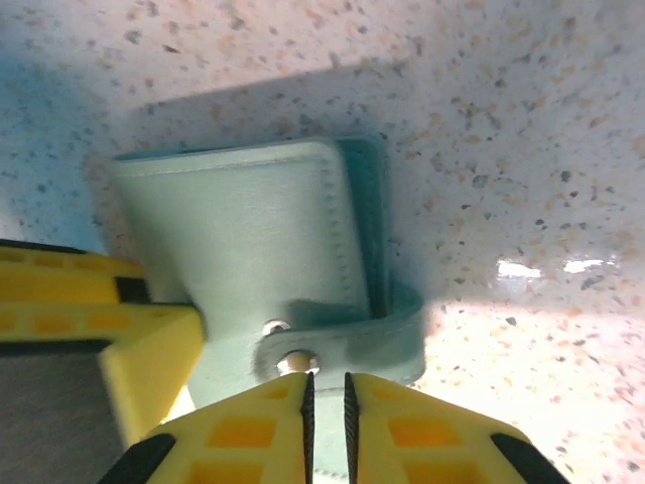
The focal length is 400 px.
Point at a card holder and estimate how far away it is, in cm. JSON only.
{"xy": [252, 222], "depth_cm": 10.0}
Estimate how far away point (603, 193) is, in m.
0.086
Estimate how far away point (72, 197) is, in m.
0.138
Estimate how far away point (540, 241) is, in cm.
9.5
